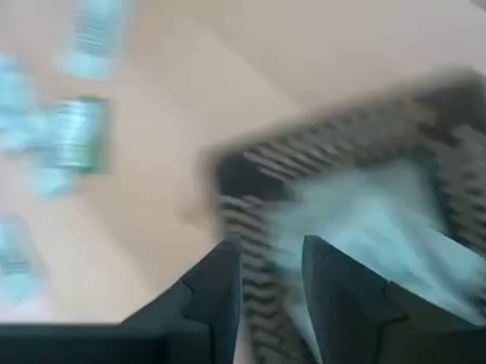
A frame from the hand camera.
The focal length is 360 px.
Question: sideways move needed to align with the black bin at (254, 218)?
Answer: 0.4 centimeters to the left

Question: Compute the distance along the gripper's forward axis from the finger tips to the black bin at (254, 218).
Answer: About 6.6 centimeters

